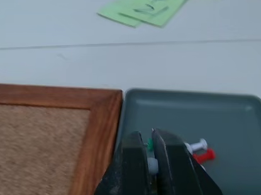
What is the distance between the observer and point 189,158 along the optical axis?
7.2 centimetres

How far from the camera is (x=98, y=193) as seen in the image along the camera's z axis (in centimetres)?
6.4

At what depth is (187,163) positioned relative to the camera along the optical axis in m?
0.07

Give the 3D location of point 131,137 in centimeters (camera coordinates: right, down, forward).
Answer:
(0.0, 1.4, 8.6)

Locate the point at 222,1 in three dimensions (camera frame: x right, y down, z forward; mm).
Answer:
(109, -115, 305)

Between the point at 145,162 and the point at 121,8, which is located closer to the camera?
the point at 145,162

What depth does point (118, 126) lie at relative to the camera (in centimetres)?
15.4

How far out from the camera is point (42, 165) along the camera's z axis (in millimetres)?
135

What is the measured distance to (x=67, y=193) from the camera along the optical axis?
0.407 feet

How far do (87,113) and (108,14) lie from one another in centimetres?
16.0

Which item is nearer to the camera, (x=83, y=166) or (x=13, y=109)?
(x=83, y=166)

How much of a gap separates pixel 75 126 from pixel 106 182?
0.09m

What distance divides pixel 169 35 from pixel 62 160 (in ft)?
0.56

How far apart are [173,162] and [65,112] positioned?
107mm

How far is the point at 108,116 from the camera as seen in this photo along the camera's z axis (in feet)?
0.51

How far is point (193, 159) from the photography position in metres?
0.07

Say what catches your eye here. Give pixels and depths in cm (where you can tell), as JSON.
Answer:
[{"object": "dark grey tray", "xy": [239, 176]}, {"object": "white pushpin", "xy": [197, 145], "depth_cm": 15.3}]
